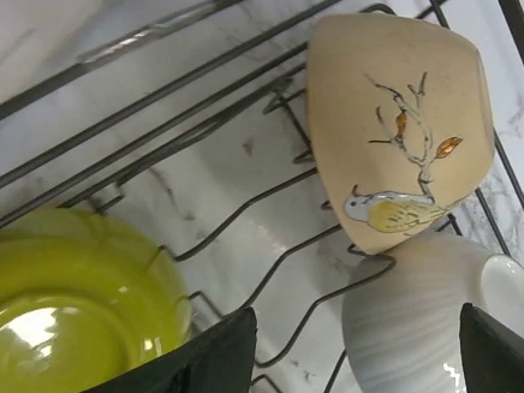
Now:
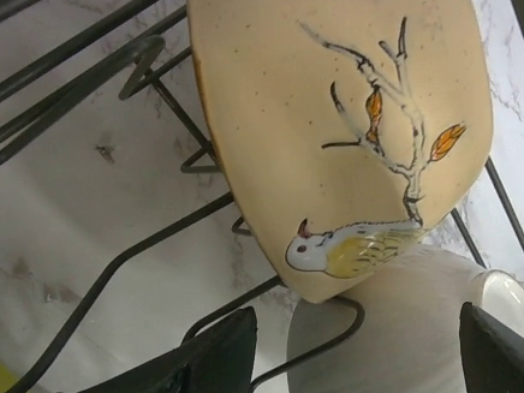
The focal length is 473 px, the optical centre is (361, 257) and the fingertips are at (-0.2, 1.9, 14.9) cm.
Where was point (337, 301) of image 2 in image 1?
[381, 255]
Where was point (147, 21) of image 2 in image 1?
[285, 67]
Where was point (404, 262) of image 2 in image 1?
[432, 238]
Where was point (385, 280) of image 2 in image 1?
[415, 247]
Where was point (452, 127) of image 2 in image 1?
[451, 138]
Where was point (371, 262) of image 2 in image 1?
[399, 223]
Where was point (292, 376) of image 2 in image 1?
[345, 303]
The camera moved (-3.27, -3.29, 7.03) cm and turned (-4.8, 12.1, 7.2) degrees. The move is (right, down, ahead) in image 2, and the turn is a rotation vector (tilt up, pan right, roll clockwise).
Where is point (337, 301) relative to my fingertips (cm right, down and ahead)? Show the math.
Same point in image 1: (381, 255)
Lens distortion: small
Without the rotation = (381, 255) rotated by (4.8, -12.1, -7.2) degrees = (277, 219)
Shift in y = 219 - 301 = -82 px
Pixels from centre = 219 - 257 = -38 px
Depth = (focal length × move down - pixels from centre × move ahead) / shift = (473 × (-3.29) - (-38) × 7.03) / (-82) = (-1556.17 - (-267.14)) / (-82) = -1289.03 / (-82) = 15.7 cm
Right of the camera = (x - centre x) × depth / focal length = (337 - 361) × 15.7 / 473 = -0.8 cm
Down from the camera = (y - centre y) × depth / focal length = (301 - 257) × 15.7 / 473 = 1.5 cm
From the fingertips = (right, down, depth) - fingertips = (-0.8, 1.5, 15.7) - (-0.2, 1.9, 14.9) = (-0.6, -0.4, 0.8) cm
Is that point where the fingertips would close? maybe
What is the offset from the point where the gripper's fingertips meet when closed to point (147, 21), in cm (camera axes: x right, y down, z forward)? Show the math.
Same point in image 1: (285, 67)
Lens distortion: small
Without the rotation = (285, 67) rotated by (4.8, -12.1, -7.2) degrees = (143, 24)
Shift in x = 143 - 147 = -4 px, too small to triangulate
Depth ≈ 18.0 cm
Right of the camera ≈ -8.3 cm
Down from the camera ≈ -9.1 cm
From the fingertips = (right, down, depth) - fingertips = (-8.3, -9.1, 18.0) - (-0.2, 1.9, 14.9) = (-8.1, -11.0, 3.1) cm
Is that point where the fingertips would close? no
